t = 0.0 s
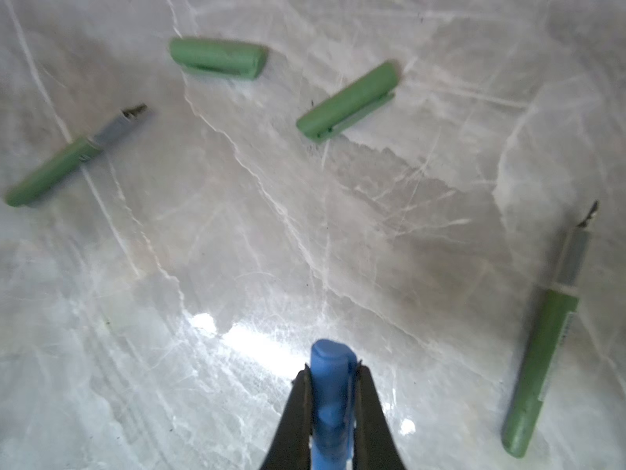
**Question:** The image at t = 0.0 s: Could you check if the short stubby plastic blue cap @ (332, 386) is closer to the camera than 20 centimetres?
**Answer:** Yes.

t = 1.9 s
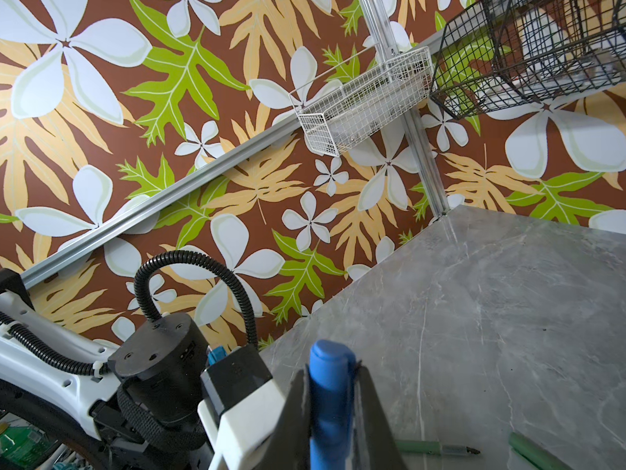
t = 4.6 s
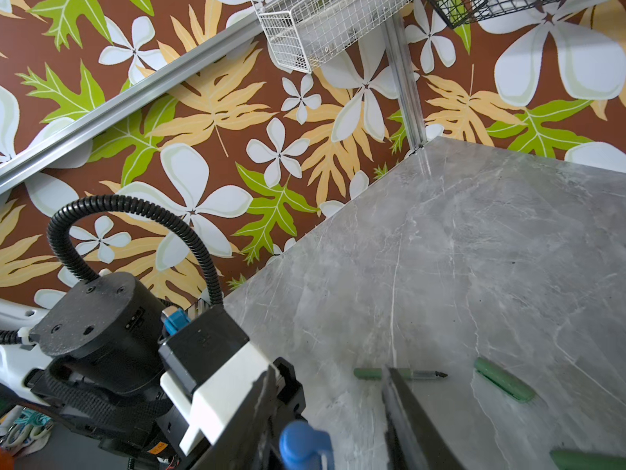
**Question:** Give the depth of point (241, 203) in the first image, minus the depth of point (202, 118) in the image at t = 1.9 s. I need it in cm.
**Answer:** -41.2 centimetres.

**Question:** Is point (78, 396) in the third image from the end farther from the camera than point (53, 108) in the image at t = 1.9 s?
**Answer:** No.

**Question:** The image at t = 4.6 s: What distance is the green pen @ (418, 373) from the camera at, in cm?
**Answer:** Approx. 33.4 centimetres.

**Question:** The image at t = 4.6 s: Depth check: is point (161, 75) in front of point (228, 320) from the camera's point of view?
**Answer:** No.

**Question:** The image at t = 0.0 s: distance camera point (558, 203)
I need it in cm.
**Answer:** Approx. 12.8 centimetres.

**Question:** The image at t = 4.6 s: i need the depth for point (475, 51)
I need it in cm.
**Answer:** Approx. 48.5 centimetres.

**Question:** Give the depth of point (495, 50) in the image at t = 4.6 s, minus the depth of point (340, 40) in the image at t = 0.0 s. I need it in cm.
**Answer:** 30.1 centimetres.

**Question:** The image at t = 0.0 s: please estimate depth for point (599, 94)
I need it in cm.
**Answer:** Approx. 12.4 centimetres.

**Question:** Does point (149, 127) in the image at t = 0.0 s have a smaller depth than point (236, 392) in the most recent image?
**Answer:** No.

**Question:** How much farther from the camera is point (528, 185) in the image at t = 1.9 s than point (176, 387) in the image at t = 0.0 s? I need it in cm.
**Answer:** 34.3 centimetres.

